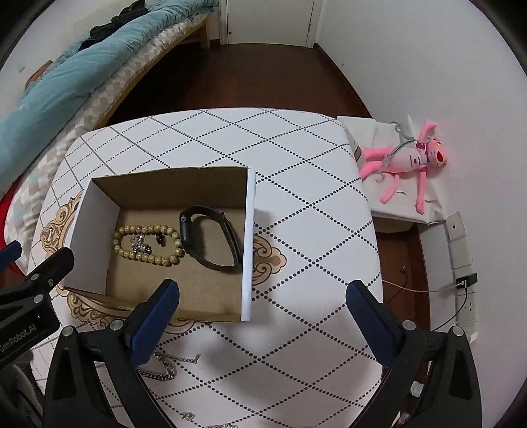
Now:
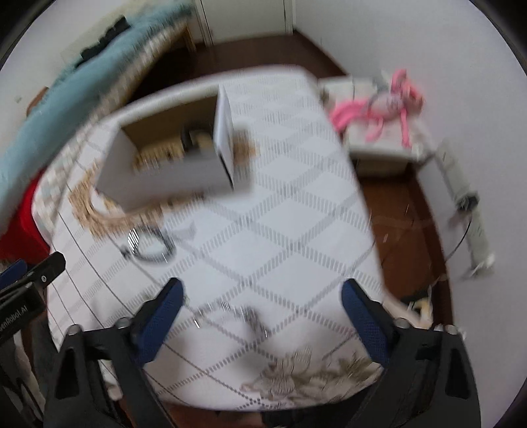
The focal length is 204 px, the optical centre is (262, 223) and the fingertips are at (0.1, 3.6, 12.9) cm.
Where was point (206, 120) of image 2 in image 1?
[223, 206]
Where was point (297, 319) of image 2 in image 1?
out of view
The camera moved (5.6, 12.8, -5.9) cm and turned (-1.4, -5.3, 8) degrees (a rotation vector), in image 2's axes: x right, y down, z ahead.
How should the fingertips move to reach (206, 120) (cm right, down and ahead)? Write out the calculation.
Same point in image 1: (223, 206)
Lens distortion: too large to triangulate
Depth by eye ~ 26.0 cm
Right of the camera ~ -8.1 cm
Down from the camera ~ -14.9 cm
From the fingertips = (right, down, depth) - fingertips = (-8.1, -14.9, 26.0) - (0.1, 3.6, 12.9) = (-8.2, -18.5, 13.1) cm
Is that point where the fingertips would close? no
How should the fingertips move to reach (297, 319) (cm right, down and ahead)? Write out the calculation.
Same point in image 1: out of view, so can't triangulate
Depth by eye ~ 18.6 cm
Right of the camera ~ 3.6 cm
Down from the camera ~ 9.6 cm
From the fingertips = (right, down, depth) - fingertips = (3.6, 9.6, 18.6) - (0.1, 3.6, 12.9) = (3.5, 6.0, 5.7) cm
Is that point where the fingertips would close? no
